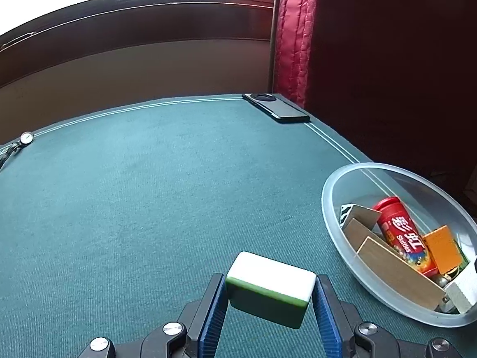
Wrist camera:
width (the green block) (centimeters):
3.6
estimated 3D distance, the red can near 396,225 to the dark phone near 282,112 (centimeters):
33.1
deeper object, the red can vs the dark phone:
dark phone
